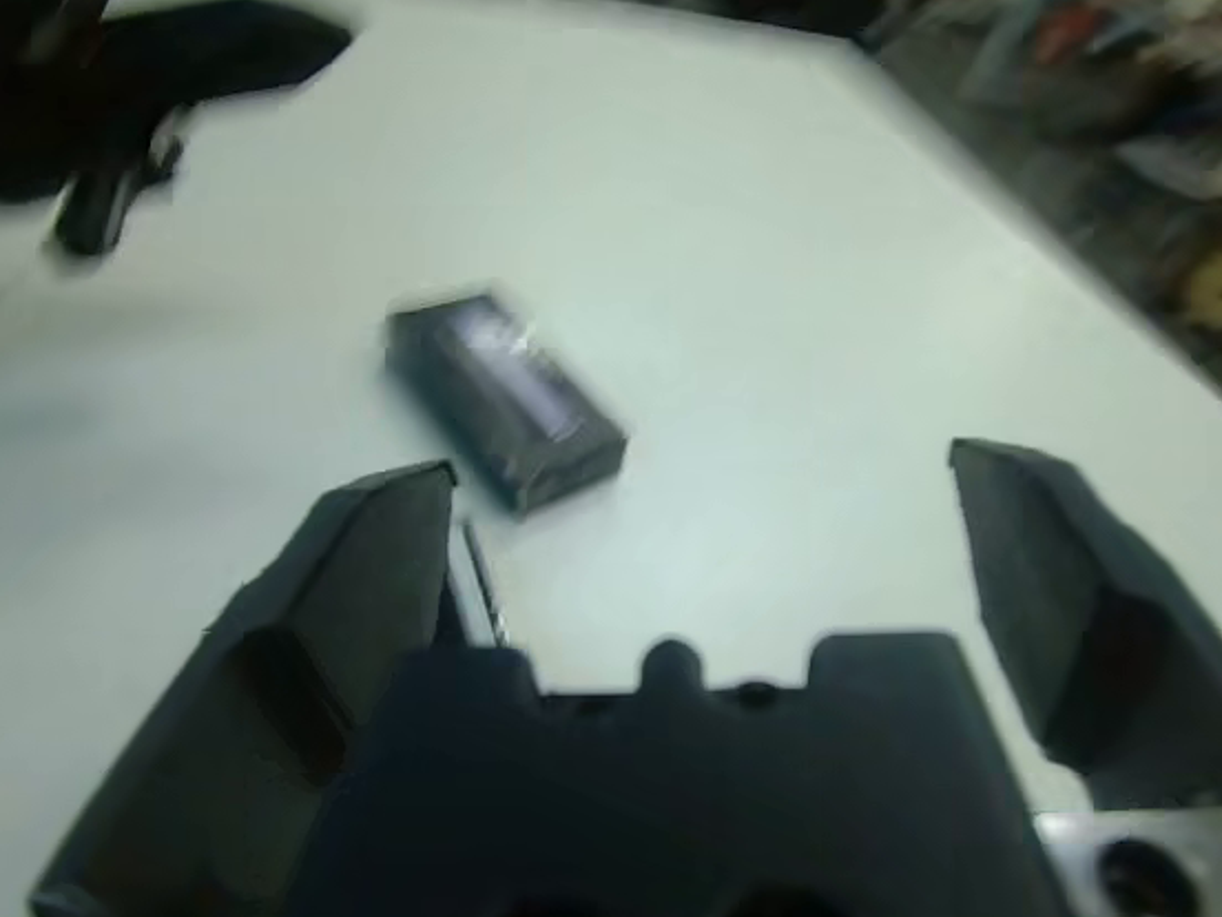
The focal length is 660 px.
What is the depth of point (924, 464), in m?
0.36
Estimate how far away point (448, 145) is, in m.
0.46
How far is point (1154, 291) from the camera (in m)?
2.51
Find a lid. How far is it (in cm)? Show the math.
Pixel: (505, 399)
Edge pixels: (449, 438), (550, 355)
Size in the image = √((550 − 449)² + (438 − 355)²) = 131 px
Actual size ≈ 5.9 cm
Depth = focal length × actual size / size in the image = 660 × 5.9 / 131 = 29.7 cm
